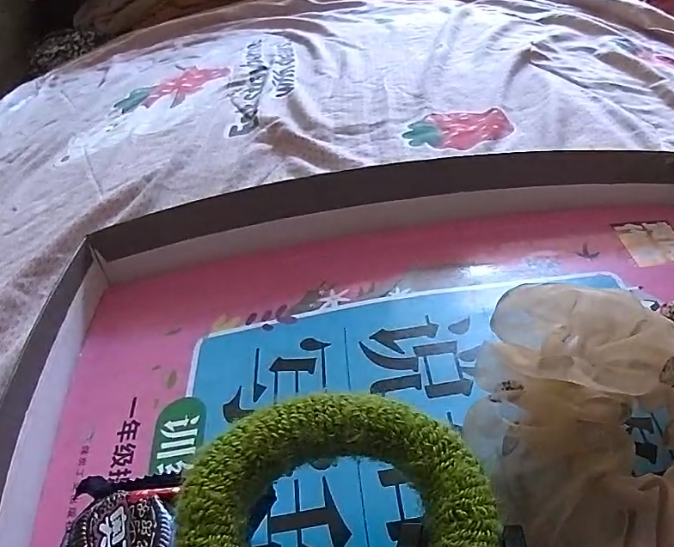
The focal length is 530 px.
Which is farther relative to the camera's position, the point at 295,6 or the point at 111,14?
the point at 111,14

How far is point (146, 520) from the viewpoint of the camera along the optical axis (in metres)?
0.112

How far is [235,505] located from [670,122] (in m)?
0.373

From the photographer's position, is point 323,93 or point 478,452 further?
point 323,93

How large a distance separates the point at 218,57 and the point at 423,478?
0.544 metres

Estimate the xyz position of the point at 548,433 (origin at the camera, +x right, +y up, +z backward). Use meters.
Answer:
(0.047, -0.035, -0.107)

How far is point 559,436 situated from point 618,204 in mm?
168

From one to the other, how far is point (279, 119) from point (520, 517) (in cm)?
30.9

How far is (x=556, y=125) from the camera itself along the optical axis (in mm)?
320

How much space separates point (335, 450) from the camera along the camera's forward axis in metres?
0.111

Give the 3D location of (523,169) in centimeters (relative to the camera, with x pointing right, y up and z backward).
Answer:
(8.2, 5.1, -23.1)

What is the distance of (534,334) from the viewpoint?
0.391 feet

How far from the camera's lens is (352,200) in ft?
0.784

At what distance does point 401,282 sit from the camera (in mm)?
209

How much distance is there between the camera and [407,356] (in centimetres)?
17.6

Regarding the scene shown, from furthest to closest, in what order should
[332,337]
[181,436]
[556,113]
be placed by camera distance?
[556,113] → [332,337] → [181,436]

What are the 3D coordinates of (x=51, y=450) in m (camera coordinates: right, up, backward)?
(-0.113, -0.057, -0.174)

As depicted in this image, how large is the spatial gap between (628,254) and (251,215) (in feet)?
0.546

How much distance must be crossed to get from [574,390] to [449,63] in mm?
386

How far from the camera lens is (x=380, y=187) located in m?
0.237

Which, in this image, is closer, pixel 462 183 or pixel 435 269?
pixel 435 269

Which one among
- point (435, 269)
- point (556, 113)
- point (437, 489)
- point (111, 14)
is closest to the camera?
point (437, 489)

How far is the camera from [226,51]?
21.87 inches
